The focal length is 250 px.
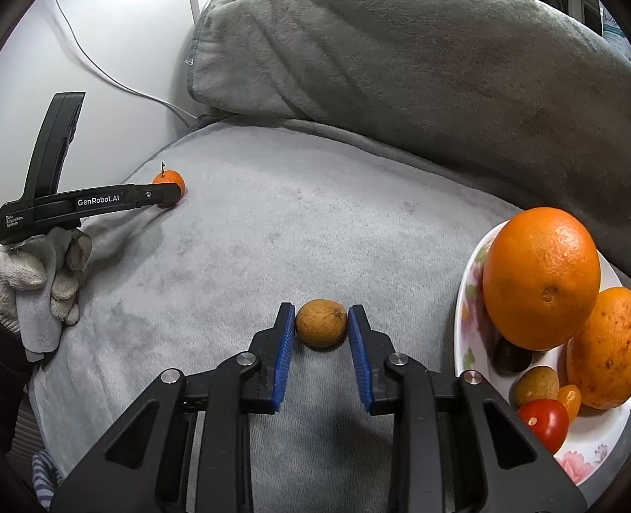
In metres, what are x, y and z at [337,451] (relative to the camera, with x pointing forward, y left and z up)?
(0.091, -0.010, -0.092)

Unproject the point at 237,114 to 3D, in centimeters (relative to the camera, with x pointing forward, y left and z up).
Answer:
(31.8, 11.7, 21.0)

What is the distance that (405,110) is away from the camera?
18.3 centimetres

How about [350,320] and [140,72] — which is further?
[140,72]

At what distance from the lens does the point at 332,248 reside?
0.165 meters

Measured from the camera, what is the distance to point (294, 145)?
25.4cm

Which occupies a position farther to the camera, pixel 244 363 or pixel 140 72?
pixel 140 72

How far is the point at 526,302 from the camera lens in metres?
0.065

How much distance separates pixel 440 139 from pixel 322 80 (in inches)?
5.16

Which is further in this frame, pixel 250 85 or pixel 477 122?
pixel 250 85

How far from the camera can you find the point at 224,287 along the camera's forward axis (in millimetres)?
155

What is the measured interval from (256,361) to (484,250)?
0.408 ft

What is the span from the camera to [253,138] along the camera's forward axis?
11.04 inches

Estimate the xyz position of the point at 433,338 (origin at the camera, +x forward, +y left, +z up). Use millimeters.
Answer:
(120, -64, -45)

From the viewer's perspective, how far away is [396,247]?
160mm

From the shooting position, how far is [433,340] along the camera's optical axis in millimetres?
119

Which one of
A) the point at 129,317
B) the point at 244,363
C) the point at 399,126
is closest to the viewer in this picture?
the point at 244,363

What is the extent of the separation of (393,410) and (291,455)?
0.203ft

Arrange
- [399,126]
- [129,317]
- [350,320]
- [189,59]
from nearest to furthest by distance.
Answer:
1. [350,320]
2. [129,317]
3. [399,126]
4. [189,59]

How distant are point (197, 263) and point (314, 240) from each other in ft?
0.288

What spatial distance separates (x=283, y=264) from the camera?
161 mm

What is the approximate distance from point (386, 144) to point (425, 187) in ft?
0.240

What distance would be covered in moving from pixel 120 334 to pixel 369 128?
289mm
